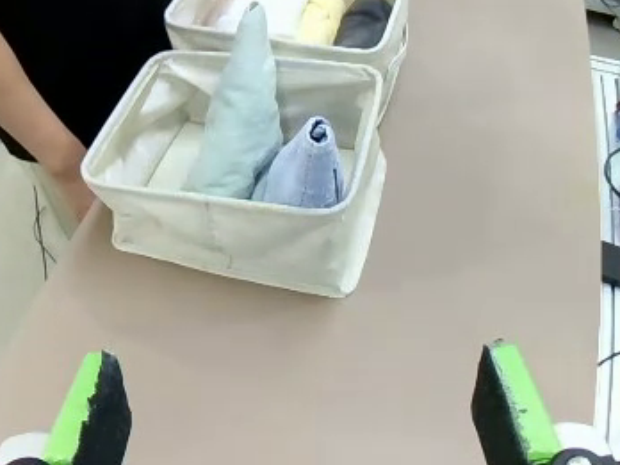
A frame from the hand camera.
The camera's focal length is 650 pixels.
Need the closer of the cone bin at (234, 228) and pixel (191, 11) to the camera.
The cone bin at (234, 228)

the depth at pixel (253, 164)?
Approximately 0.697 m

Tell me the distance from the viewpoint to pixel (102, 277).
Approximately 0.686 m

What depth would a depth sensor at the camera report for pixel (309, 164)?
Approximately 0.562 m

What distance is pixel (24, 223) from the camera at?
Approximately 1.876 m

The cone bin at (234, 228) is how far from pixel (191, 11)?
Approximately 0.365 m

